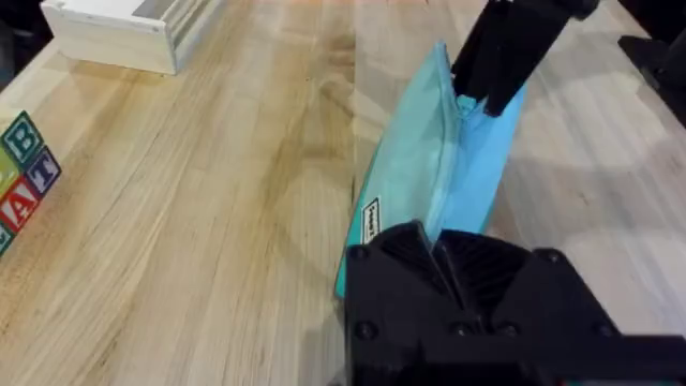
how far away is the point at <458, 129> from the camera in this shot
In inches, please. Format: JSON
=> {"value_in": 9.2}
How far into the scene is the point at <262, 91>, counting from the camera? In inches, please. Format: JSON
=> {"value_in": 15.5}
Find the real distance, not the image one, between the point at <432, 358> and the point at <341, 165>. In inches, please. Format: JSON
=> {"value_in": 10.3}
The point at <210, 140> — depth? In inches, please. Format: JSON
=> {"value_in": 13.5}
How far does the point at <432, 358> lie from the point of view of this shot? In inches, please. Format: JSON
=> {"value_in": 3.5}
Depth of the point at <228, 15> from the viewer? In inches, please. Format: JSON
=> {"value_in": 18.9}
